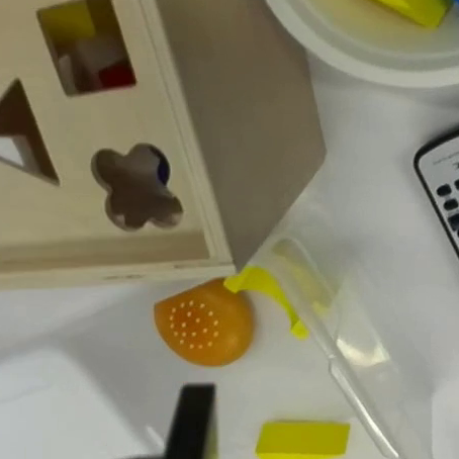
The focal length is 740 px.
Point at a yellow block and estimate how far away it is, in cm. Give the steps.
Location: (303, 444)
Opposite edges: (256, 447), (347, 447)
Apparent size = 347 - 256 = 91 px
True size: about 6.7 cm
Distance = focal length * true size / apparent size = 740 * 6.7 / 91 = 54.5 cm
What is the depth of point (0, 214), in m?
0.350
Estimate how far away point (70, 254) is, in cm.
34.9
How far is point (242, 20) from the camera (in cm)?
32.6
